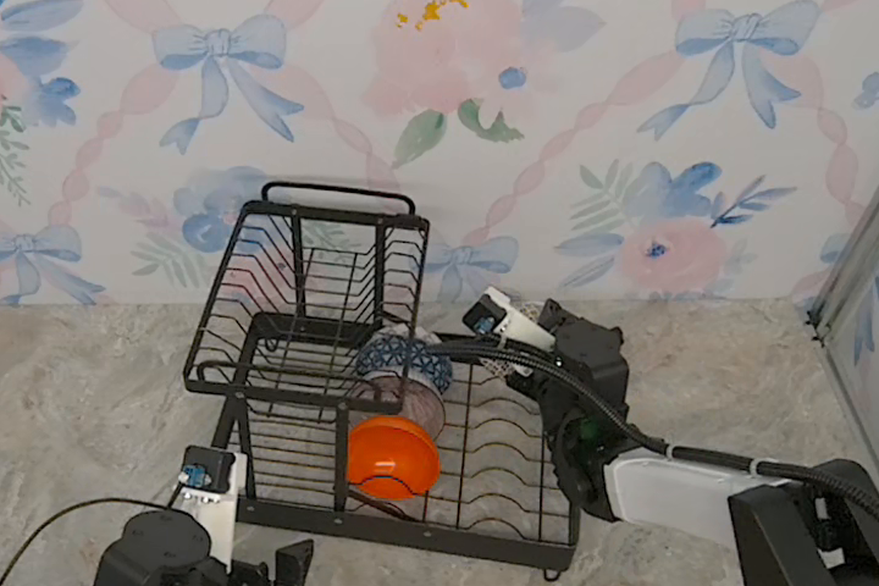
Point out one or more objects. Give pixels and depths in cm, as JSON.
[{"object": "blue triangle pattern bowl", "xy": [409, 349], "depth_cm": 111.2}]
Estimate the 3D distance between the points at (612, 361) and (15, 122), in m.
0.723
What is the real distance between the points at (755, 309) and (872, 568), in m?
0.744
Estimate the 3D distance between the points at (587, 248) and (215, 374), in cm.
59.4
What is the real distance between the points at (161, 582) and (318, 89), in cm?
66.3
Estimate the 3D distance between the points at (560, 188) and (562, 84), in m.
0.140
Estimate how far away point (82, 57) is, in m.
0.991
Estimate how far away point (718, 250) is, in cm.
119.5
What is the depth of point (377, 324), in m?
1.107
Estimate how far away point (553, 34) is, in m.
0.977
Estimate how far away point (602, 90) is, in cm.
102.5
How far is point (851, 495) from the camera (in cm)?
58.8
